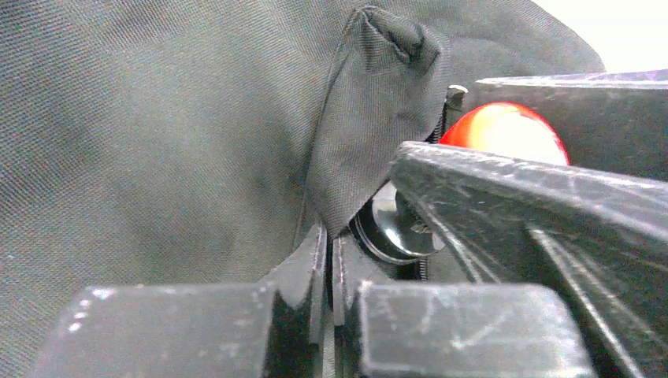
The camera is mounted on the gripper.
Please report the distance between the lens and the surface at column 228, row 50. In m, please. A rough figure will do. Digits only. 0.13
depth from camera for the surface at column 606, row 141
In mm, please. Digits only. 91
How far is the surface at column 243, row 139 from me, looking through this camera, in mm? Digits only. 141
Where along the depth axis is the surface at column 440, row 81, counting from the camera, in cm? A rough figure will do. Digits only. 14
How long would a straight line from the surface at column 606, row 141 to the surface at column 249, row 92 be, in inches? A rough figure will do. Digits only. 5
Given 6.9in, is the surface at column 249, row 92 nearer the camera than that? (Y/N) Y
